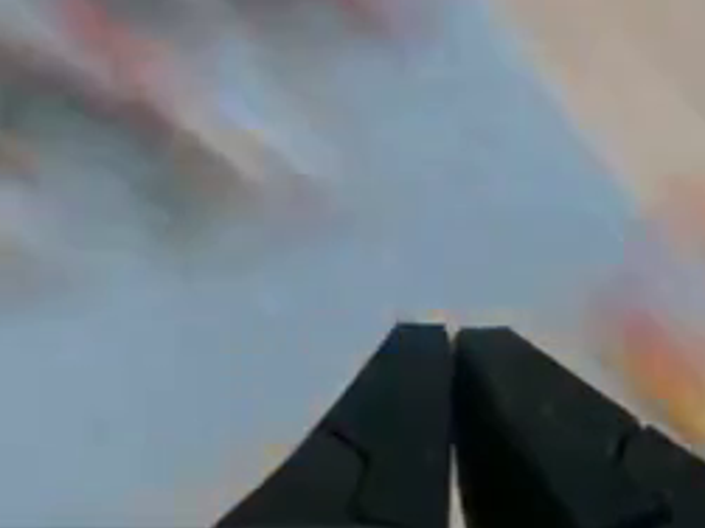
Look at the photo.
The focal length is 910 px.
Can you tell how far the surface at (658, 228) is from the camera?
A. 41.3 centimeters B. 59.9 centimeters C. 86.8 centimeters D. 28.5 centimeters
D
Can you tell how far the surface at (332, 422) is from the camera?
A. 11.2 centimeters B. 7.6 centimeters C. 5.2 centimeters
B
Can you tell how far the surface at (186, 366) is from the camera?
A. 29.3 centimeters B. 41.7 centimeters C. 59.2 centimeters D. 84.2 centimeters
A
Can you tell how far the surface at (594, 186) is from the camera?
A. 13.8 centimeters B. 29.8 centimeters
B
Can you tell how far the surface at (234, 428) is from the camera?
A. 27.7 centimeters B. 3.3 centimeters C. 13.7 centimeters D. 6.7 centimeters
A
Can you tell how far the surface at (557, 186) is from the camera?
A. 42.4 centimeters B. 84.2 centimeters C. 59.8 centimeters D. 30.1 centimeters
D
